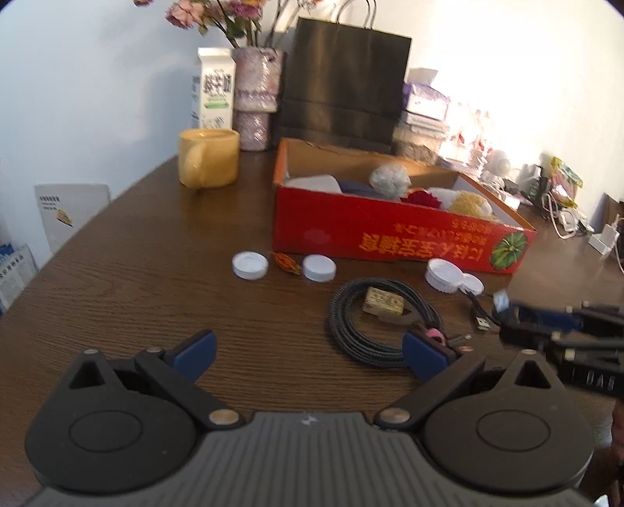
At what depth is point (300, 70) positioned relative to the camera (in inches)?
20.63

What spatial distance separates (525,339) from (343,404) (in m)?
0.144

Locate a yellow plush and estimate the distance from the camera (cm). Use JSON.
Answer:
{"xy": [470, 204], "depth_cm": 31.7}

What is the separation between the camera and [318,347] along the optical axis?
0.202m

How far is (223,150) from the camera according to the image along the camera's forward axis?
1.284 feet

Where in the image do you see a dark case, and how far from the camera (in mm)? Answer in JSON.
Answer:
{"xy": [353, 187], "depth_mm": 365}

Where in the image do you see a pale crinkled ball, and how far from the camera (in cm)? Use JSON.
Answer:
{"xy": [389, 179], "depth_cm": 42.3}

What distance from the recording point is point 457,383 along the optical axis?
0.070 meters

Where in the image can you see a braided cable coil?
(374,323)

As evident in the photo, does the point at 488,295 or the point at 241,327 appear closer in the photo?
the point at 241,327

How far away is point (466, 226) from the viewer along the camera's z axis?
0.916 ft

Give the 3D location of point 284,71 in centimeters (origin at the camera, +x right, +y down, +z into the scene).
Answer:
(-5.5, -41.5, 53.9)

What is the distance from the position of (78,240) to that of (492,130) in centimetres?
92.6

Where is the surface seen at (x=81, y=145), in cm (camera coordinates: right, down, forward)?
(-74.8, -37.6, 67.7)

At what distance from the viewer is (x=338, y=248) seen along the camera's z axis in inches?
11.41

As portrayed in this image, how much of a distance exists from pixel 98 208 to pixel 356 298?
96.4 centimetres

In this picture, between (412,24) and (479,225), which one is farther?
(412,24)

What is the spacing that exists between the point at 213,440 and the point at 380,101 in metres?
0.654

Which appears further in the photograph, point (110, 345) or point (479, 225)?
point (479, 225)

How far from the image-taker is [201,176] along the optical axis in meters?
0.368

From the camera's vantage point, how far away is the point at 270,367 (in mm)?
183
